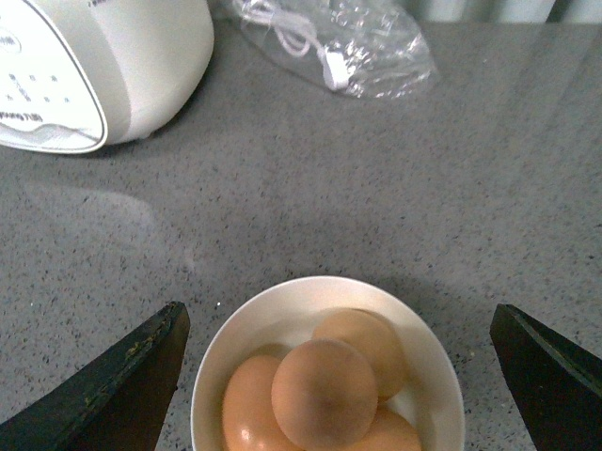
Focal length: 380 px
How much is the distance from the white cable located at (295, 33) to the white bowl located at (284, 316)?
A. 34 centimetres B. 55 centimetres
A
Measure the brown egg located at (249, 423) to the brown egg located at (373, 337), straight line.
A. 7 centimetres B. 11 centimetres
A
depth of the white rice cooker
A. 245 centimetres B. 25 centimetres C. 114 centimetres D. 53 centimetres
B
